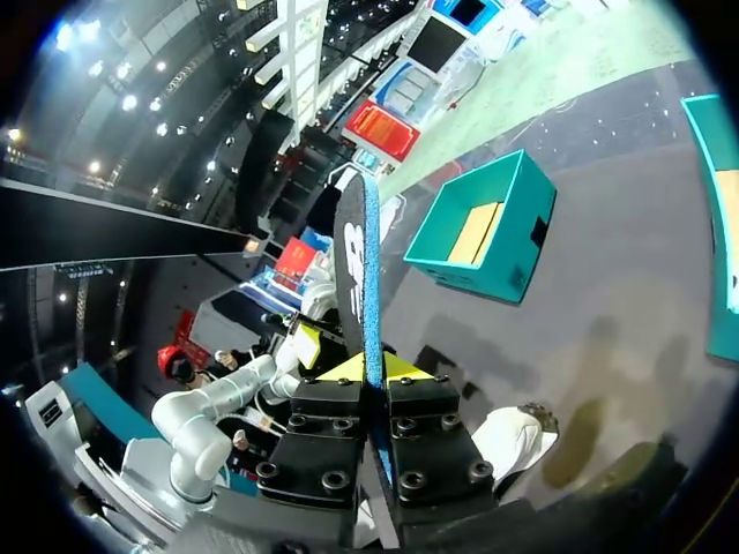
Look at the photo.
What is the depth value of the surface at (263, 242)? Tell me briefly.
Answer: It's 7.45 metres away.
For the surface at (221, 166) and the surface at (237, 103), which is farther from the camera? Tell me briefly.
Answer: The surface at (221, 166) is the more distant one.
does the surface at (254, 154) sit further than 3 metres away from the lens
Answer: Yep.
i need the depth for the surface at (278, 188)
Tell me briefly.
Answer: Looks like 7.06 metres.
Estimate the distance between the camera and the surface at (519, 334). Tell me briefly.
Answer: It's roughly 0.39 metres from the lens.
